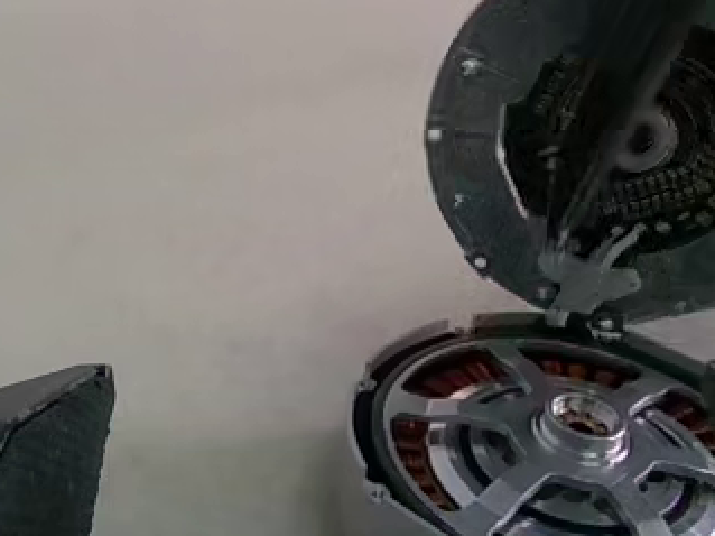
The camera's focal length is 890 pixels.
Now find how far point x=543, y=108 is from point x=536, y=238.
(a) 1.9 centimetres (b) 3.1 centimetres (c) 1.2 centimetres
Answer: b
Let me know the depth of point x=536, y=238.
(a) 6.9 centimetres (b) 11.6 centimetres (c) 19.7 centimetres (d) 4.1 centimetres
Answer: c
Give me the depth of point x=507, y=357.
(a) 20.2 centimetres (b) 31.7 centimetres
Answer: a
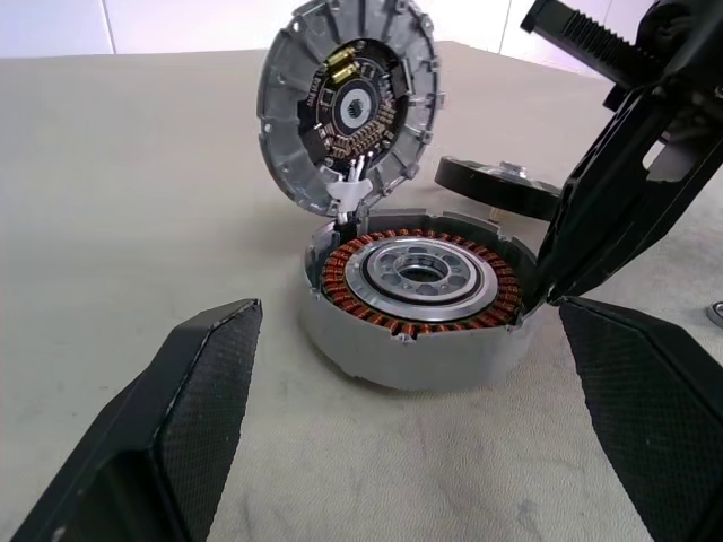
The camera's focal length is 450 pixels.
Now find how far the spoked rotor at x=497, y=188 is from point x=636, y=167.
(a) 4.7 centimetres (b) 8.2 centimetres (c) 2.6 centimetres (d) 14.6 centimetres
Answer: b
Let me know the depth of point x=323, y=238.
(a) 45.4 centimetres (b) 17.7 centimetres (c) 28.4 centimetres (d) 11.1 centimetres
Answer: b
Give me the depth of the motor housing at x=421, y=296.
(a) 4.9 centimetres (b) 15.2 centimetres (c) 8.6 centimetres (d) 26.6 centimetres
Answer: b
